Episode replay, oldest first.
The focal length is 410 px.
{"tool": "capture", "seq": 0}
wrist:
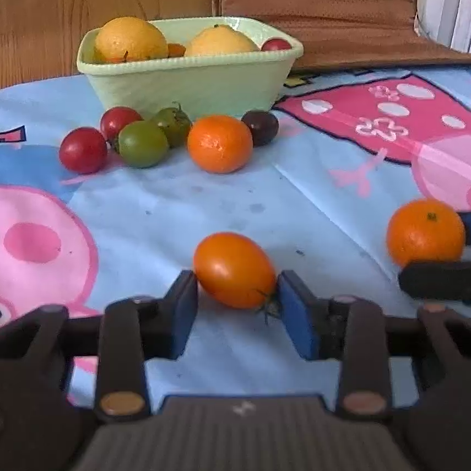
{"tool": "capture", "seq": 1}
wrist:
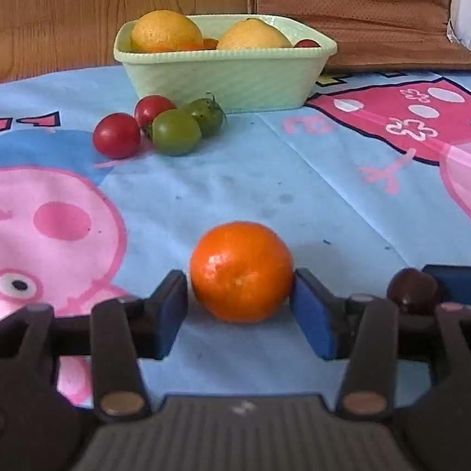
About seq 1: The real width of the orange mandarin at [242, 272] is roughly 3.8 centimetres.
